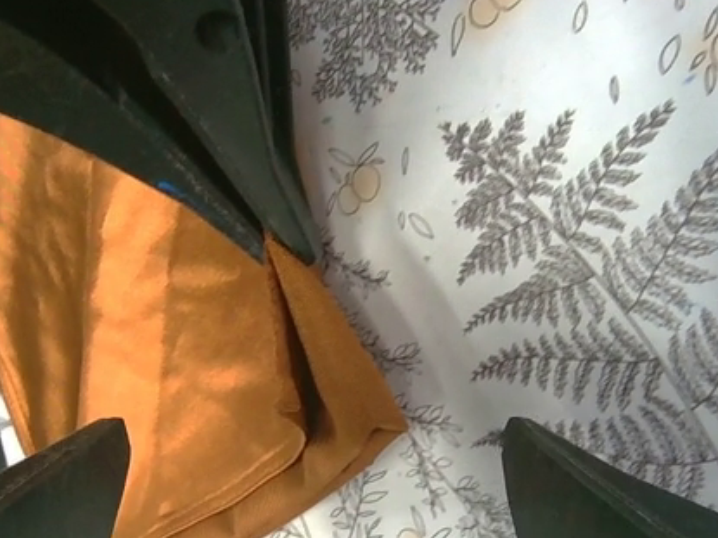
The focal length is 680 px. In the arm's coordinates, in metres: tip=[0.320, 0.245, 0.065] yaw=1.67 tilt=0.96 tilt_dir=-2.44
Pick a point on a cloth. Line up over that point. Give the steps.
Cloth: at (116, 307)
Where the gripper would land: (428, 399)
Gap right in the image: about -0.129 m
Gap up in the image: about 0.020 m
Image right, in the arm's axes = (cos(yaw), sin(yaw)) = (cos(1.67), sin(1.67)) = (-0.099, 0.995)
Image up, in the arm's axes = (-sin(yaw), cos(yaw)) = (-0.995, -0.099)
Move = gap right * image right + gap up * image up = -0.129 * (-0.099, 0.995) + 0.020 * (-0.995, -0.099) = (-0.007, -0.130) m
Goal = tip + move = (0.320, 0.245) + (-0.007, -0.130) = (0.313, 0.115) m
Length of the move = sqrt((-0.007)^2 + (-0.130)^2) = 0.130 m
Already lined up (within 0.02 m)? 0.130 >= 0.02, so no
